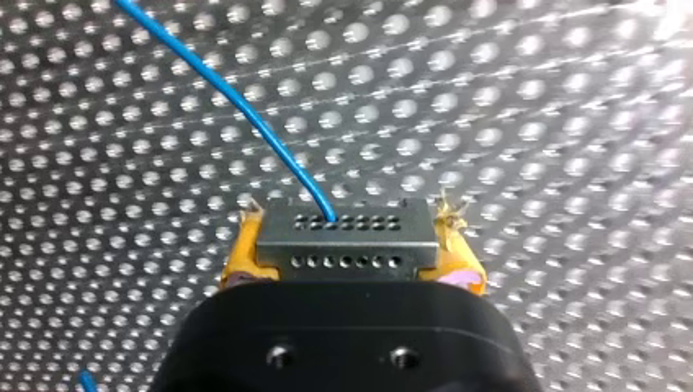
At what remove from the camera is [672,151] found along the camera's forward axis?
8.95 inches

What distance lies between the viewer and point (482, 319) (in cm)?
8.1

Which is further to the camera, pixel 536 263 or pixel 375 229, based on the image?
pixel 536 263

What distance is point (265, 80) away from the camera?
26.5 cm

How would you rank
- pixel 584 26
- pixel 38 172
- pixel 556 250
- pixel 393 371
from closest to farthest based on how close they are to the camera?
1. pixel 393 371
2. pixel 584 26
3. pixel 556 250
4. pixel 38 172

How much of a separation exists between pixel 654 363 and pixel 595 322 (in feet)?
0.13

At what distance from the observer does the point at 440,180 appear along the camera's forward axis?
26.0cm

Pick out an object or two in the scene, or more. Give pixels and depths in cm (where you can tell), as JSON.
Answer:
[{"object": "blue cable", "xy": [245, 113]}, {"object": "grey connector block", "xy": [344, 245], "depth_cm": 11.6}]

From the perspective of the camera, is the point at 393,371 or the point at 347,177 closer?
the point at 393,371

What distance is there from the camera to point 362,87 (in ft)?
0.83

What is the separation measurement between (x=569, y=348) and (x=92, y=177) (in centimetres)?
30.7

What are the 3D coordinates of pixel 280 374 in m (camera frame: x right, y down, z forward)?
(-0.009, 0.025, 0.071)

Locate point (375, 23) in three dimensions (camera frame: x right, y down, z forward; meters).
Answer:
(0.015, -0.087, 0.240)

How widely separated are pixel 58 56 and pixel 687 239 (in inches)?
14.02

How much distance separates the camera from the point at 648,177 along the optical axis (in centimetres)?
23.4

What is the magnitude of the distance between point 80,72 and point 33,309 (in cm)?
19.7

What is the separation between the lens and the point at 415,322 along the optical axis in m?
0.08

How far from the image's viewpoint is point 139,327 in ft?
1.16
